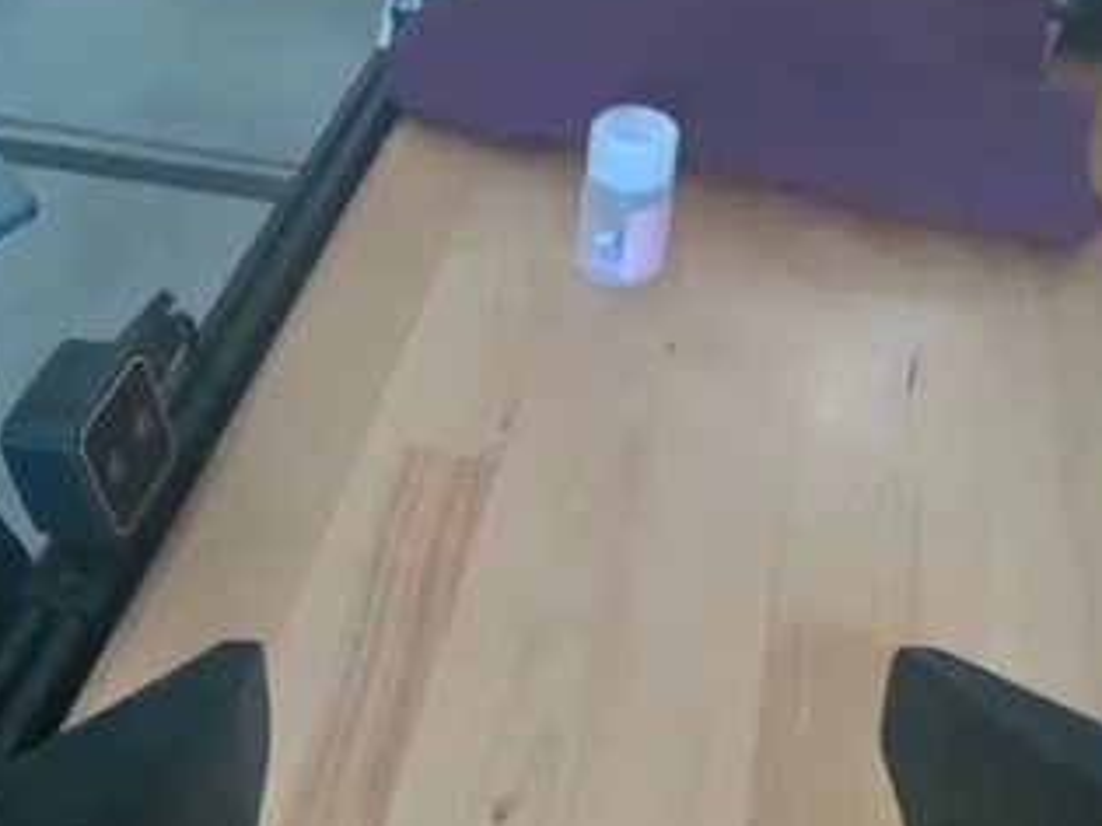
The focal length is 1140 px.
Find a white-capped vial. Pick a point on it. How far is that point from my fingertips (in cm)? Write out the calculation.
Where the fingertips would meet: at (586, 717), depth ≈ 10.9 cm
White-capped vial: at (627, 190), depth ≈ 41.1 cm
Ahead = object depth - fingertip depth = 41.1 - 10.9 = 30.2 cm
Right of the fingertips ≈ 4.4 cm
Down from the fingertips ≈ -13.9 cm
Distance = √(ahead² + right² + down²) = √(30.2² + 4.4² + (-13.9)²) = 33.5 cm
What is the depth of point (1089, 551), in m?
0.362
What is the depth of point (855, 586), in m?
0.352
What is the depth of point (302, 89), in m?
2.209
